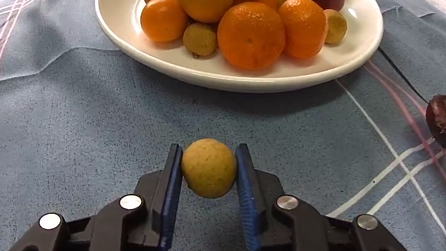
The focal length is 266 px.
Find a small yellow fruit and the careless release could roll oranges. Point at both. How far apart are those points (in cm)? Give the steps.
Small yellow fruit: pixel (209, 169), depth: about 10.5 cm
Careless release could roll oranges: pixel (251, 35), depth: about 15.7 cm
Difference across the image: about 7.0 cm
Depth difference = 15.7 - 10.5 = 5.2 cm
Total distance = sqrt(difference across the image^2 + depth difference^2) = sqrt(7.0^2 + 5.2^2) = 8.7 cm
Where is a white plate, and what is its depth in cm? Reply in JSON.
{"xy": [134, 28], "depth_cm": 20.7}
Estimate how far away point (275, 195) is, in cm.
8.6
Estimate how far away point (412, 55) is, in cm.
20.0
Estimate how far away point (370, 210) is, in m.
0.117
